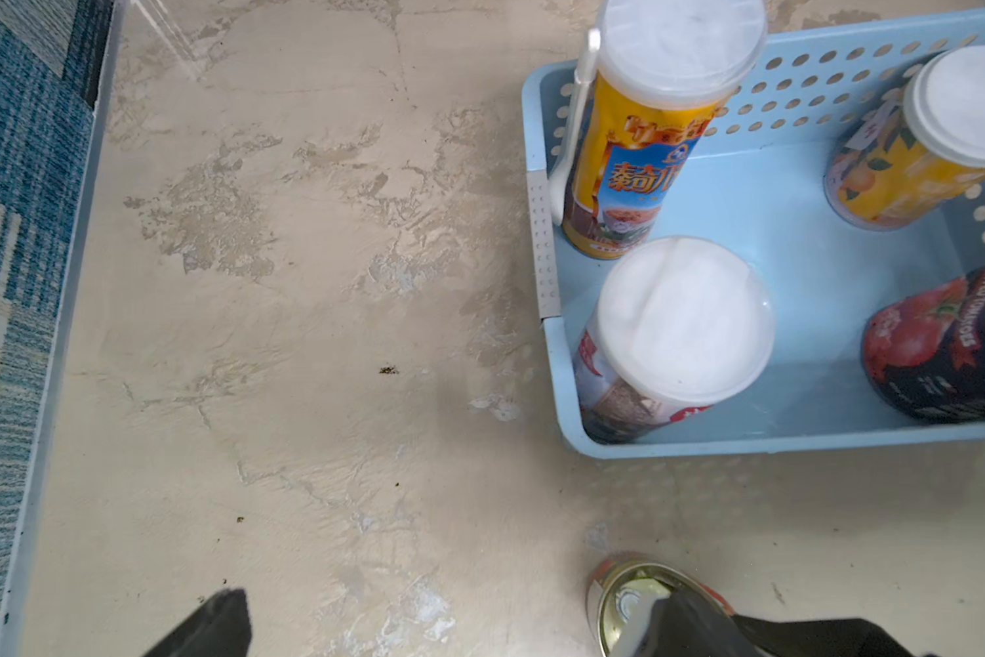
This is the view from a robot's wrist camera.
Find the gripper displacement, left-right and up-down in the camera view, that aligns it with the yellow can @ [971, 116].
Right 26.7 centimeters, up 9.3 centimeters
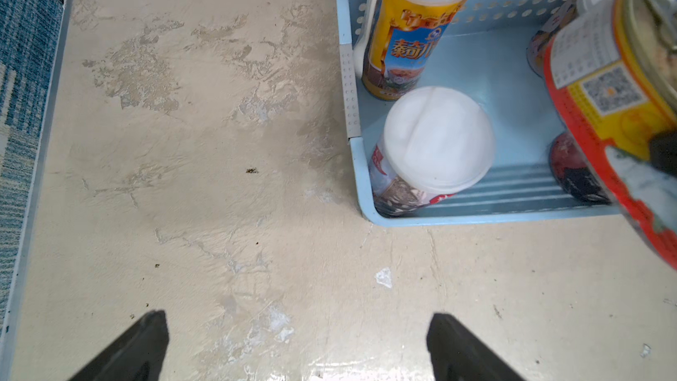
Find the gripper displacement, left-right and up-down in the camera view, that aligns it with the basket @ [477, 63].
Right 19.5 centimeters, up 4.7 centimeters
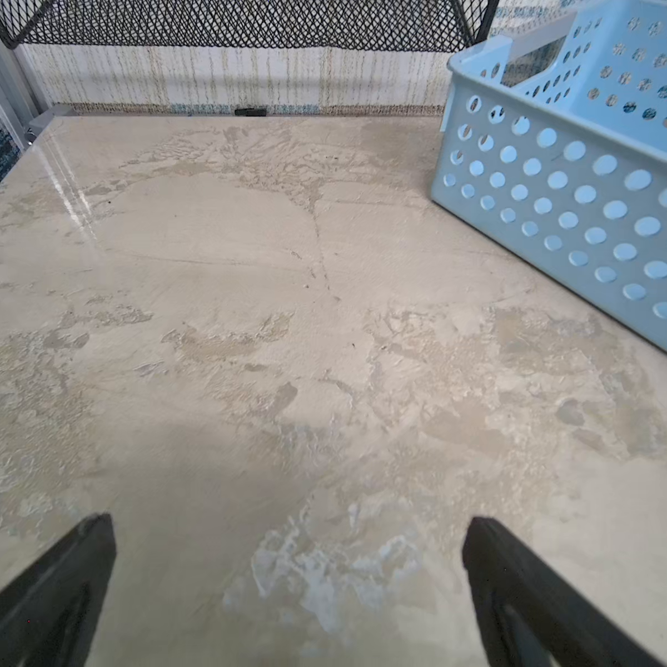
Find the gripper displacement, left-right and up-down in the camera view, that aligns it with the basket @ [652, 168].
Right 16.0 centimeters, up 7.1 centimeters
